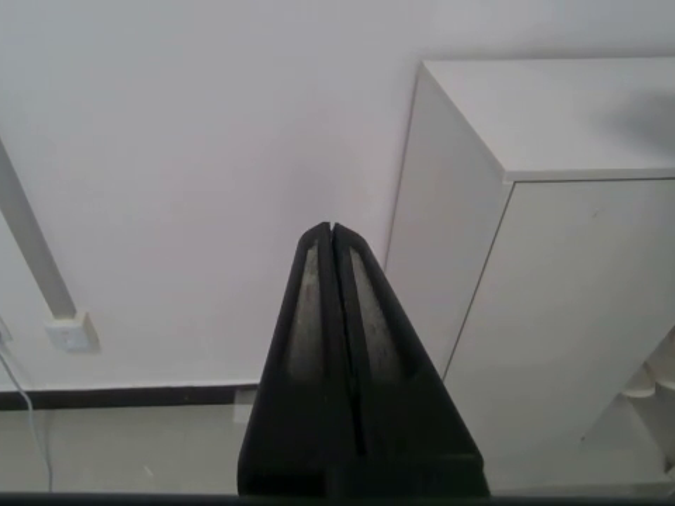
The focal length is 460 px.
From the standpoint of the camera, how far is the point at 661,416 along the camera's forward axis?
819mm

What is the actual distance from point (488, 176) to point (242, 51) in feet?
1.01

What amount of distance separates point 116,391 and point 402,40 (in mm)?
805

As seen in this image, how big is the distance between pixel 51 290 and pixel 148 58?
40.3cm

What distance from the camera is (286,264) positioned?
2.339 ft

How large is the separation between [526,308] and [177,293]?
0.53m

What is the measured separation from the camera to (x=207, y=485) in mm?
811

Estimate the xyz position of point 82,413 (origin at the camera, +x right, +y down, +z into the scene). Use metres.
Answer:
(-0.525, 0.331, 0.893)

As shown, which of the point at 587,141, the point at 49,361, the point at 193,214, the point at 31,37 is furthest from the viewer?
the point at 49,361

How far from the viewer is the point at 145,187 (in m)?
0.60

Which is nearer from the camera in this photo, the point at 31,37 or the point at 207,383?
the point at 31,37

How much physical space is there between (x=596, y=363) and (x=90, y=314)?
72.9 cm

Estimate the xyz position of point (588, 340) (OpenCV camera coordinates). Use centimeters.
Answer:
(25.3, 9.0, 49.1)

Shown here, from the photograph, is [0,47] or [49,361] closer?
[0,47]

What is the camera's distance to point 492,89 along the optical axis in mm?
459

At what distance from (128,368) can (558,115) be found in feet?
2.64

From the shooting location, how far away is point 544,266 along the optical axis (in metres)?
0.40

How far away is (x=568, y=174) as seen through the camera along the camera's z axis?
0.34 meters

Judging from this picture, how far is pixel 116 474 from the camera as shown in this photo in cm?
82.4

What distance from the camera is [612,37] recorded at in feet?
1.84

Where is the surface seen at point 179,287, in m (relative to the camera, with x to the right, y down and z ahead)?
(-0.257, 0.056, 0.724)

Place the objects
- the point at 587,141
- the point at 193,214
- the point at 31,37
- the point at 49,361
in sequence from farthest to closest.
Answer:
the point at 49,361
the point at 193,214
the point at 31,37
the point at 587,141

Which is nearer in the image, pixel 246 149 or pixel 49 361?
pixel 246 149
